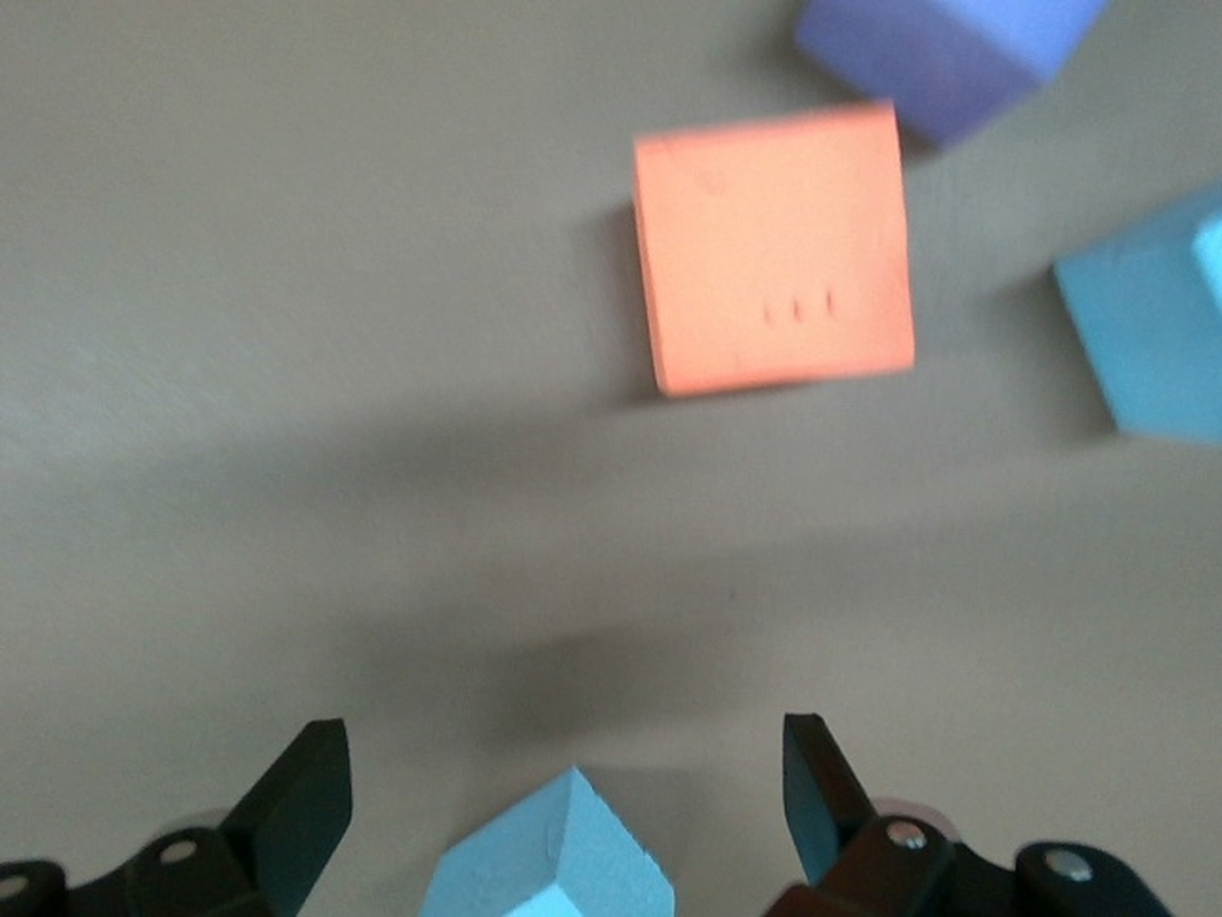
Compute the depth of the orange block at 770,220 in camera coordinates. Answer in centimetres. roughly 17.4 cm
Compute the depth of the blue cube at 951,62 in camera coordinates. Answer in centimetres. roughly 18.1 cm
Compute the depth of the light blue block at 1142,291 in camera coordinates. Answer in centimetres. roughly 18.8 cm
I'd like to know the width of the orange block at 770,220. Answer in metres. roughly 0.062 m
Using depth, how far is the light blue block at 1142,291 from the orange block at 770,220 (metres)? roughly 0.101 m
